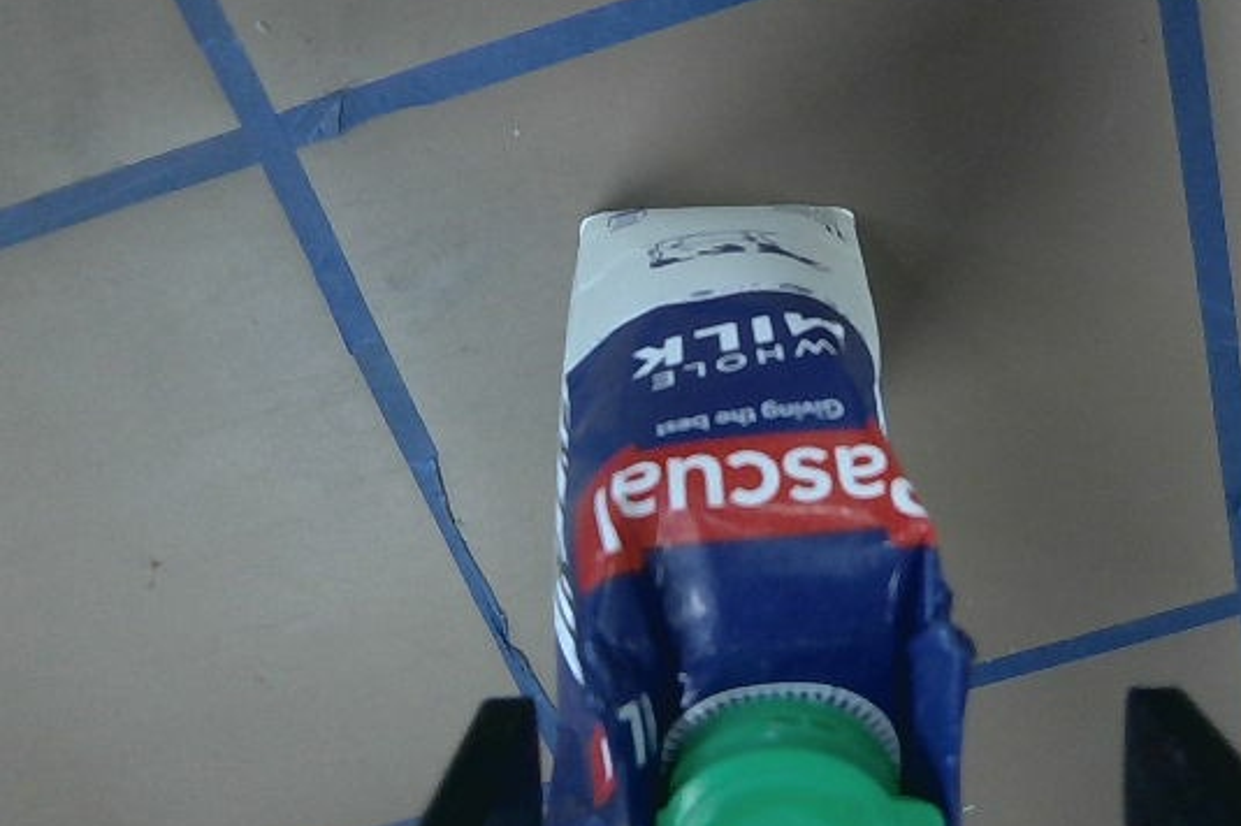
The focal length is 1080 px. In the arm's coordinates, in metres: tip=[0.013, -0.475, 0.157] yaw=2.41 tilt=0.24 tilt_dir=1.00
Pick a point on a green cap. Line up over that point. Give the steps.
Green cap: pixel (780, 806)
Where the gripper would land: (826, 724)
Offset right in the image ≈ -0.008 m
Offset up in the image ≈ 0.014 m (measured parallel to the ground, though from here the point appears below the landing spot)
Image right, in the arm's axes = (cos(yaw), sin(yaw)) = (cos(2.41), sin(2.41)) = (-0.744, 0.668)
Image up, in the arm's axes = (-sin(yaw), cos(yaw)) = (-0.668, -0.744)
Move = offset right × image right + offset up × image up = -0.008 × (-0.744, 0.668) + 0.014 × (-0.668, -0.744) = (-0.003, -0.016) m
Goal = tip + move = (0.013, -0.475) + (-0.003, -0.016) = (0.010, -0.491) m
Length of the move = √((-0.003)² + (-0.016)²) = 0.016 m
Lined up before the move (within 0.02 m)? 0.016 < 0.02, so yes
